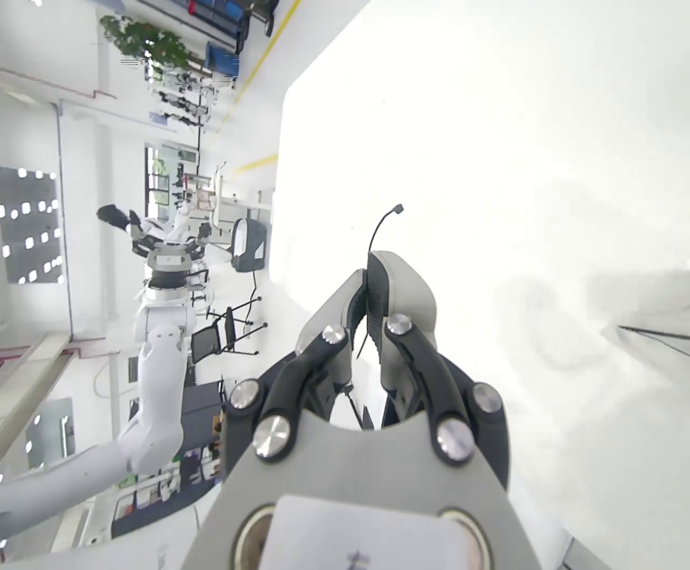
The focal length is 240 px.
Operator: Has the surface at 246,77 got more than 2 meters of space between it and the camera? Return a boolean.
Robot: true
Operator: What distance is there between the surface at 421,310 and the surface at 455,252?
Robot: 0.193 meters
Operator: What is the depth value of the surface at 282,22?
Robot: 2.608 meters
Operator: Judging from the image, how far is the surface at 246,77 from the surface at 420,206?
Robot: 4.797 meters
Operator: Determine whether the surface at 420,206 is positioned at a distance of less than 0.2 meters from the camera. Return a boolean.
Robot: false
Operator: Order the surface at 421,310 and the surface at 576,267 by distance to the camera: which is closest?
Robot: the surface at 421,310
